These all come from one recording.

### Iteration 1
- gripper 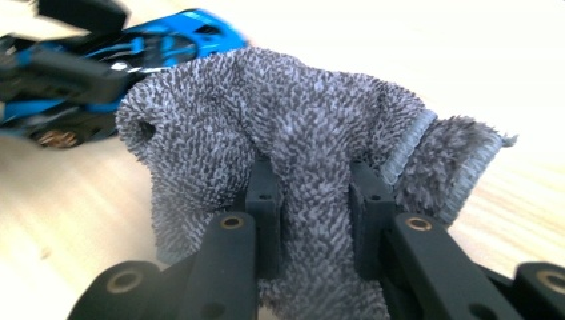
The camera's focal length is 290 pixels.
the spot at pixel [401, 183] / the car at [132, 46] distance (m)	0.157
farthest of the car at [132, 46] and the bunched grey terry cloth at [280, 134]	car
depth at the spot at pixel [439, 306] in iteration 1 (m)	0.046

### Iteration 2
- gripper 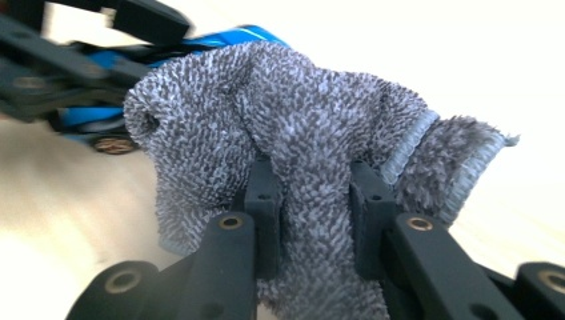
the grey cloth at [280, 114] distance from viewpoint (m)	0.075
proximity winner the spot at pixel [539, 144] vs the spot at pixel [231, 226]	spot at pixel [231, 226]
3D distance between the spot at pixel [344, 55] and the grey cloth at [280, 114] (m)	0.156

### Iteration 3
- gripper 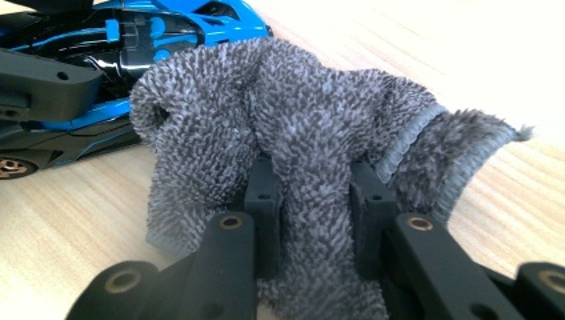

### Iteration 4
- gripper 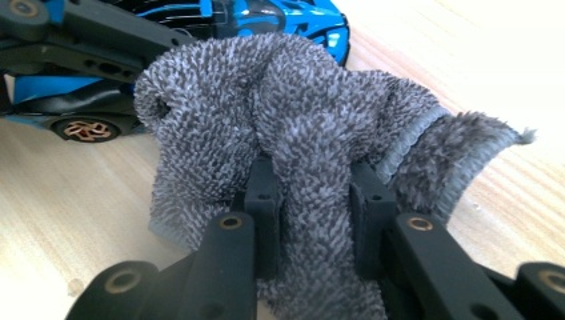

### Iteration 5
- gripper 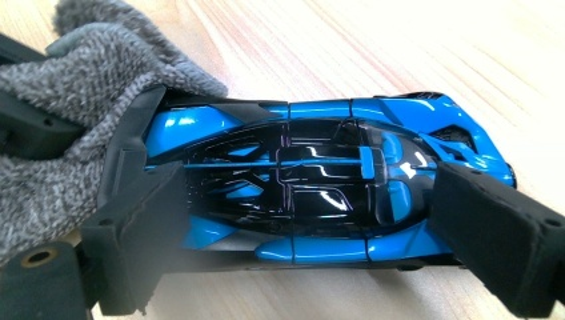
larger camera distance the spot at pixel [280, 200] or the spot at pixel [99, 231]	spot at pixel [280, 200]
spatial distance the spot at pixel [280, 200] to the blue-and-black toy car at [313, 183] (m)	0.012

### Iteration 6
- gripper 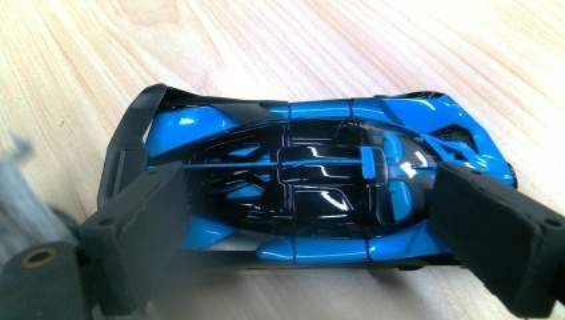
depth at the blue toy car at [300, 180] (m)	0.094
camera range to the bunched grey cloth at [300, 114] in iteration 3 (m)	0.072
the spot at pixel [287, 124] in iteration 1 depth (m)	0.074
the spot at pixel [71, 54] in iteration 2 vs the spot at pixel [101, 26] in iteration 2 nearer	spot at pixel [71, 54] in iteration 2
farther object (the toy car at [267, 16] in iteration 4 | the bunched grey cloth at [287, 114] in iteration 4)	toy car
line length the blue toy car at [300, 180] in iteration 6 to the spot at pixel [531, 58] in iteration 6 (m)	0.149
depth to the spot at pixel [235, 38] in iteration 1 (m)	0.182
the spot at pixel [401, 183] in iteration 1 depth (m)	0.080
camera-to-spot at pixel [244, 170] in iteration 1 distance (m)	0.082
